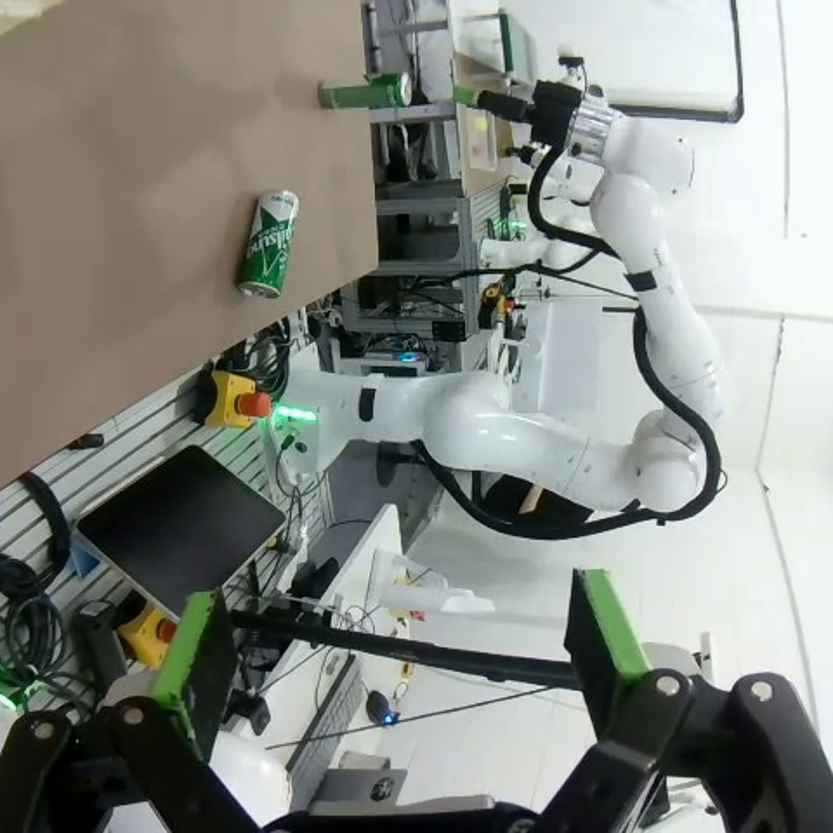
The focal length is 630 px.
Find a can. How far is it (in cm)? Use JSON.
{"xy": [264, 268], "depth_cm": 73.0}
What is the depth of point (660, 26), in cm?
336.4
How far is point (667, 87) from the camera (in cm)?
354.9
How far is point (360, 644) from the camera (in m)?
0.724
